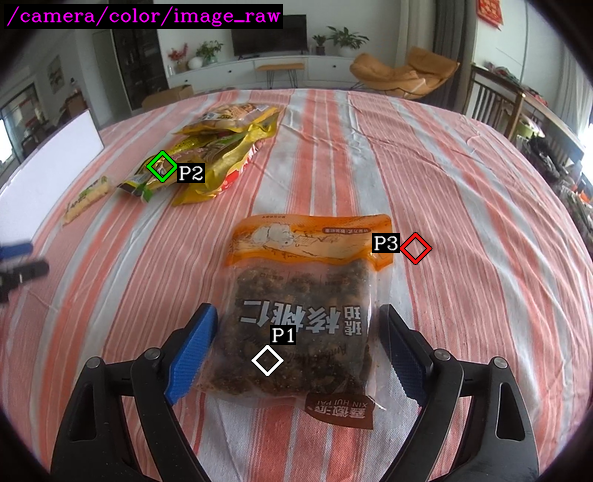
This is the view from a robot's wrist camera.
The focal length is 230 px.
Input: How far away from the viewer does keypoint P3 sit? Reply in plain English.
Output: About 0.149 metres from the camera.
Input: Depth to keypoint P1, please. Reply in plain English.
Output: 0.089 metres, roughly.
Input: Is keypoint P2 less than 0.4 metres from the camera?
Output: Yes
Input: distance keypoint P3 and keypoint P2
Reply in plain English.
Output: Estimated: 0.222 metres.
